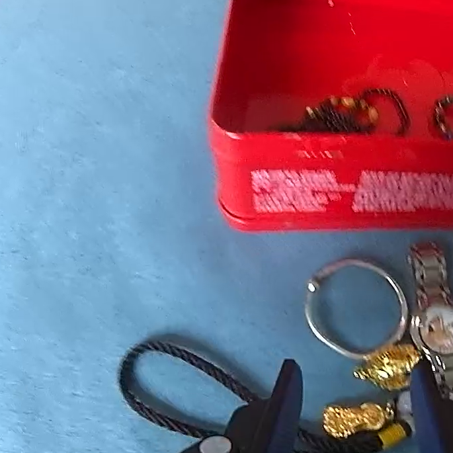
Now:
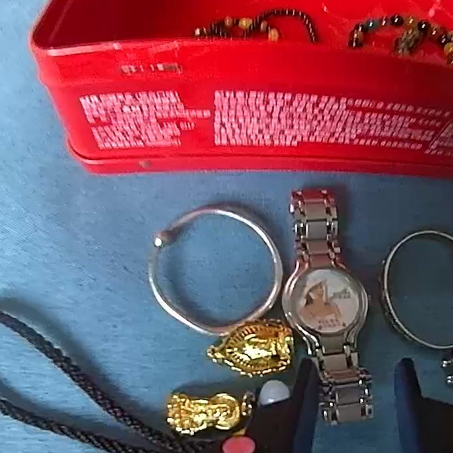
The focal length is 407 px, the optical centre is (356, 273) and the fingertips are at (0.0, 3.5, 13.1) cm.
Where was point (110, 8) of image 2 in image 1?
[239, 91]
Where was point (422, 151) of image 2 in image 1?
out of view
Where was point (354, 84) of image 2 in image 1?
out of view
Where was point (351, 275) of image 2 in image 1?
out of view
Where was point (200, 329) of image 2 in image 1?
[347, 354]
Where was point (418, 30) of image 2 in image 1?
out of view
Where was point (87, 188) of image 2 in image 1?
[237, 243]
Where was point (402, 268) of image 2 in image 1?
out of view
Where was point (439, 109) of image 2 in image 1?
out of view
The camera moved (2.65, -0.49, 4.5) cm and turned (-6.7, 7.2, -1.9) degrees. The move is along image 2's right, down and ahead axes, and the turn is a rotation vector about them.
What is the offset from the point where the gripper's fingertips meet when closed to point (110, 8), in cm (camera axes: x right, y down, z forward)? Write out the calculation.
Same point in image 1: (239, 91)
Lens distortion: too large to triangulate
Estimated depth ≈ 12.7 cm
Right of the camera ≈ -11.0 cm
Down from the camera ≈ -11.8 cm
Offset = (right, down, depth) - fingertips = (-11.0, -11.8, 12.7) - (0.0, 3.5, 13.1) = (-11.0, -15.3, -0.4) cm
Between the fingers? no
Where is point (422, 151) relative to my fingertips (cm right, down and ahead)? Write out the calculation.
Same point in image 1: out of view, so can't triangulate
Estimated depth ≈ 15.6 cm
Right of the camera ≈ 2.6 cm
Down from the camera ≈ -4.9 cm
Offset = (right, down, depth) - fingertips = (2.6, -4.9, 15.6) - (0.0, 3.5, 13.1) = (2.6, -8.4, 2.5) cm
Between the fingers? no
